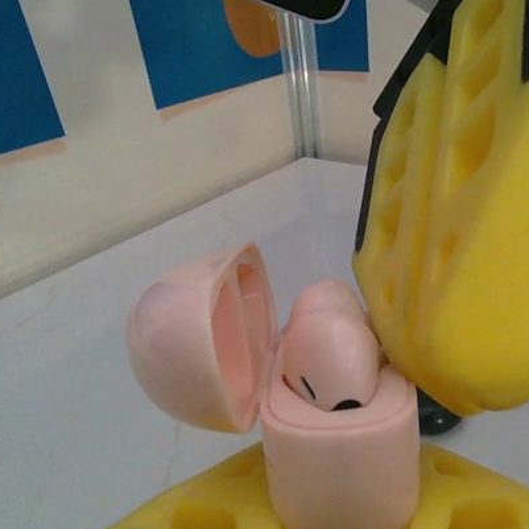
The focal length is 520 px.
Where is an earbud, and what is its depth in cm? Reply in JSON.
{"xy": [331, 358], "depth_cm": 6.5}
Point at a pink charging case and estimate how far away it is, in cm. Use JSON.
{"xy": [342, 476], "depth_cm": 5.9}
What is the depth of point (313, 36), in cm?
80.8
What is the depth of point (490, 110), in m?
0.062
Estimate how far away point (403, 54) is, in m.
0.741
